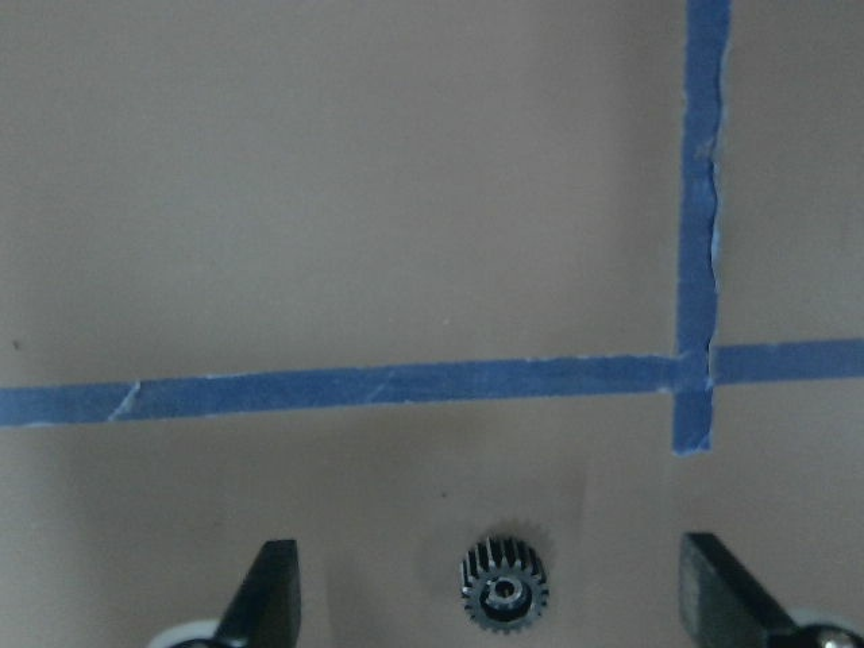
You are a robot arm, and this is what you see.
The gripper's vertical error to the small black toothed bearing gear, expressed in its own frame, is 1.0 cm down.
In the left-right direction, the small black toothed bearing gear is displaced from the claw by 0.6 cm to the right.
